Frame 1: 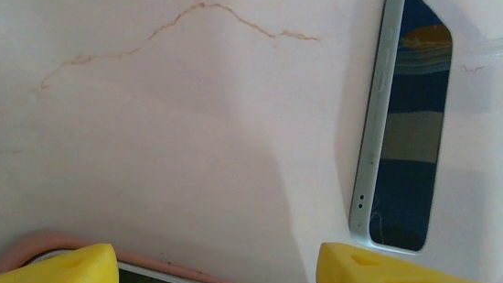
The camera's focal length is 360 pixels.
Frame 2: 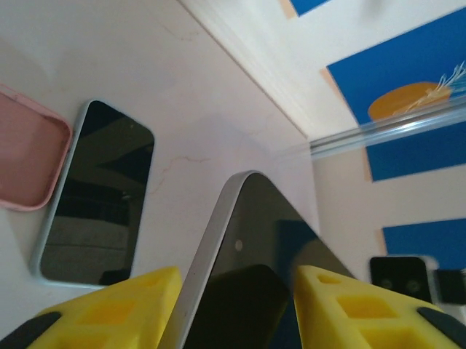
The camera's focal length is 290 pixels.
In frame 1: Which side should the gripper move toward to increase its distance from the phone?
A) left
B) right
A) left
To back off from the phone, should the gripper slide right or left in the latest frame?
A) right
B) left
A) right
